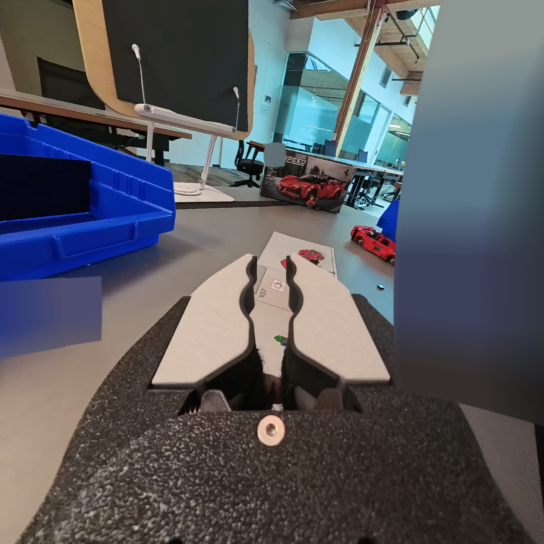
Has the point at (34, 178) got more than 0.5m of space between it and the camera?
No.
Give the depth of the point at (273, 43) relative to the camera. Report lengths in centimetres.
450.9
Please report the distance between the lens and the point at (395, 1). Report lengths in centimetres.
336.8
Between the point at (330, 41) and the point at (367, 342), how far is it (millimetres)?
6677
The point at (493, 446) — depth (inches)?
6.9
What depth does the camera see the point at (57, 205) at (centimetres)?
31.0
